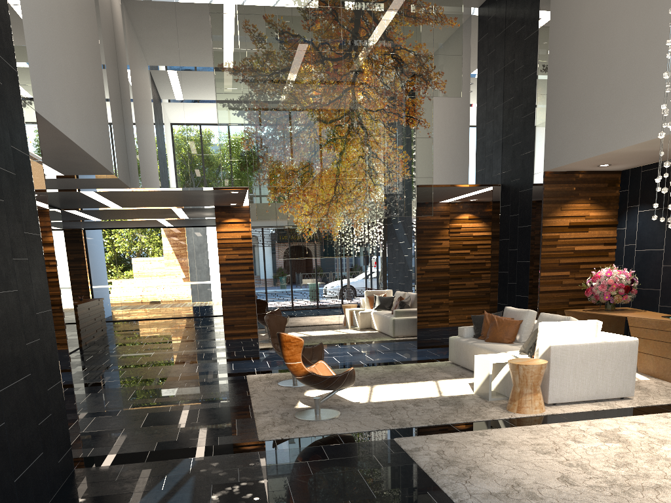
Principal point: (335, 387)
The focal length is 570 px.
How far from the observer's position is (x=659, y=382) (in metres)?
6.89

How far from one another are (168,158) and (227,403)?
14.6ft

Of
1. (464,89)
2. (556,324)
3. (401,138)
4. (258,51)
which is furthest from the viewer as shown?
(464,89)

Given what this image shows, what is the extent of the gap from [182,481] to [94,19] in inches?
239

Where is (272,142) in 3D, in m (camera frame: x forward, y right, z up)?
(8.09, -0.91, 3.51)

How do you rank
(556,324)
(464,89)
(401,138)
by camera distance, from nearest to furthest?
(556,324), (401,138), (464,89)

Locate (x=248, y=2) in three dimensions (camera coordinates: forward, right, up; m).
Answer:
(8.49, -1.31, 5.78)

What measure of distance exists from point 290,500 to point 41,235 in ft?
8.96

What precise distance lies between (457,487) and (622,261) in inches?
260

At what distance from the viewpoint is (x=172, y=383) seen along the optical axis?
26.0ft

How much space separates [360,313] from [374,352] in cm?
73

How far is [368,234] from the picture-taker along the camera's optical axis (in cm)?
863

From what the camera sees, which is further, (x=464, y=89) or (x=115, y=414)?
(x=464, y=89)

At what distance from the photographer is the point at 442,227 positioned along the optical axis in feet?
41.7

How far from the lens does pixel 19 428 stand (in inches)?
139

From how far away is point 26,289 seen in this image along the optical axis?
3850 millimetres

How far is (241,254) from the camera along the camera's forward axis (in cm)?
1204

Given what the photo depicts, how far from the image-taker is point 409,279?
984 cm

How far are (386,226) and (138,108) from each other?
167 inches

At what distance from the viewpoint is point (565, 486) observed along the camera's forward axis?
12.9 ft

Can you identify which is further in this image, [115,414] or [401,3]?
[401,3]

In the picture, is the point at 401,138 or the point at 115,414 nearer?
the point at 115,414

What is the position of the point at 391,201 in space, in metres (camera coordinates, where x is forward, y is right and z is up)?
(8.59, 0.85, 2.82)
